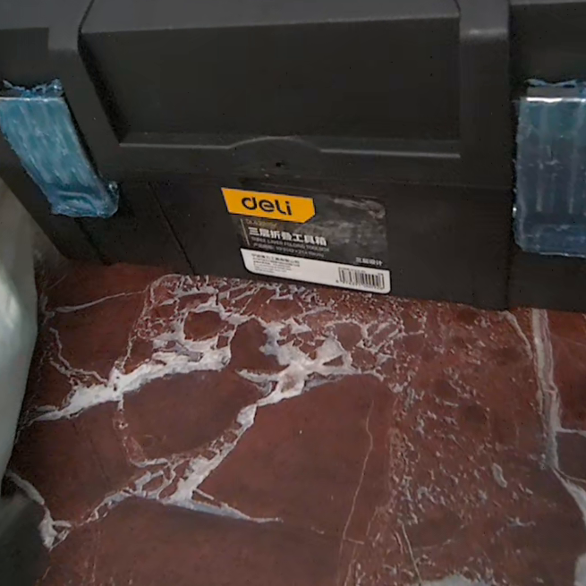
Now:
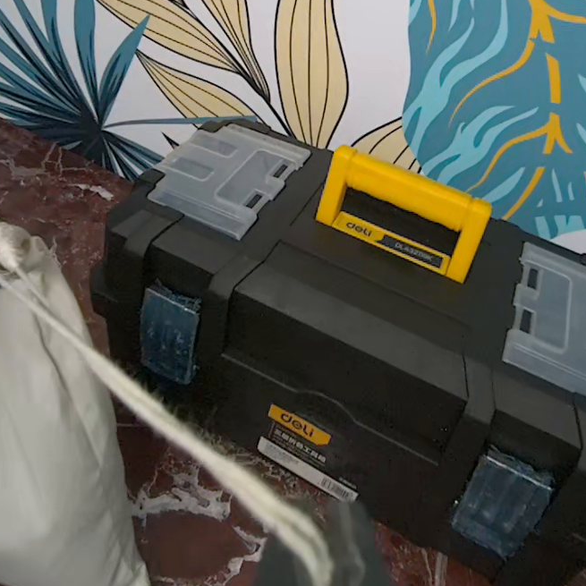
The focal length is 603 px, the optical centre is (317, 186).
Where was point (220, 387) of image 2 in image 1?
[166, 206]
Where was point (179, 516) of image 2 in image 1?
[165, 383]
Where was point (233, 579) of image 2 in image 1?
[247, 433]
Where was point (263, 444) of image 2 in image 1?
[249, 259]
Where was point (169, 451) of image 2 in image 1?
[144, 314]
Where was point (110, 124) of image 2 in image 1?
hidden
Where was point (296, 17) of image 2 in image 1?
out of view
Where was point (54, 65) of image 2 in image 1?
out of view
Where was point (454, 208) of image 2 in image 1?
out of view
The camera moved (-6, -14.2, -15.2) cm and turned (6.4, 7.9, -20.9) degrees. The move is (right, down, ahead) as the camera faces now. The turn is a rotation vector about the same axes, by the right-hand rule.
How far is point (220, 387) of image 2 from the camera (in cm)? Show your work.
Same point in image 1: (166, 206)
Lens distortion: small, but non-square pixels can throw off triangulation
Estimated depth ≈ 46.6 cm
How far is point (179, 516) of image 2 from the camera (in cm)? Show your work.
Same point in image 1: (165, 383)
Lens distortion: small, but non-square pixels can throw off triangulation
Estimated depth ≈ 46.0 cm
